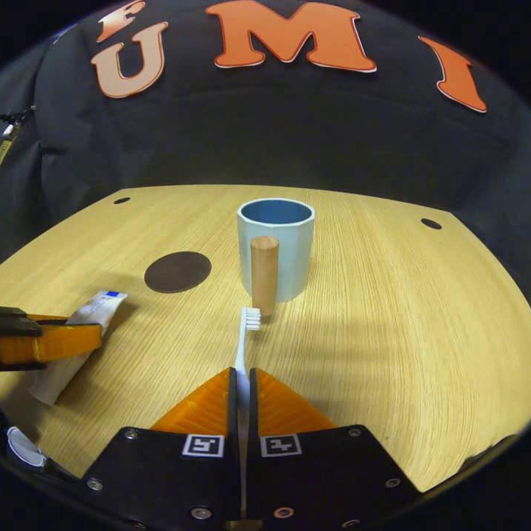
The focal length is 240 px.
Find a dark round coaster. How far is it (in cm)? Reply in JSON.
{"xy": [180, 270], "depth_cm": 31.2}
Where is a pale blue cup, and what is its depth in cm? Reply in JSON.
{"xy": [271, 216], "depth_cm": 25.3}
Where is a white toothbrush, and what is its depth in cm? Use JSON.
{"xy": [248, 312], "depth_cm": 18.4}
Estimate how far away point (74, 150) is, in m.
0.551
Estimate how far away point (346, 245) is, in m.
0.342
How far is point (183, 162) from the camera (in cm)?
60.5
